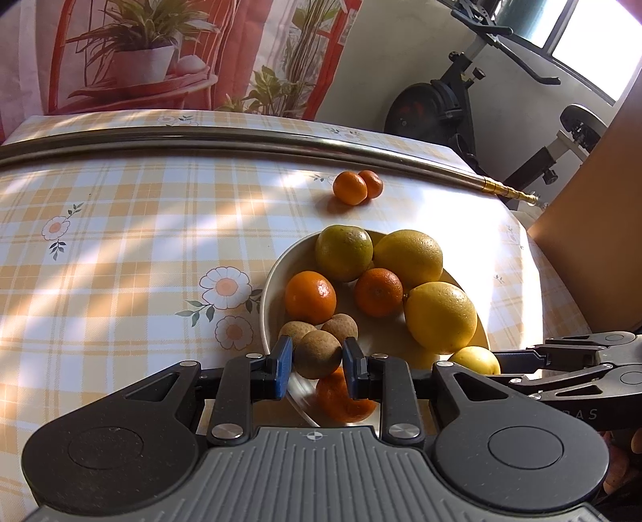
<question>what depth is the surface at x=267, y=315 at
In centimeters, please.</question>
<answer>From the lens, the surface at x=267, y=315 is about 19.0 cm away.</answer>
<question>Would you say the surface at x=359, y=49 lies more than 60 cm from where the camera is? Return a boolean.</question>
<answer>true</answer>
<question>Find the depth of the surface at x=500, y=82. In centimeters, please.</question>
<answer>The depth of the surface at x=500, y=82 is 99.1 cm.</answer>
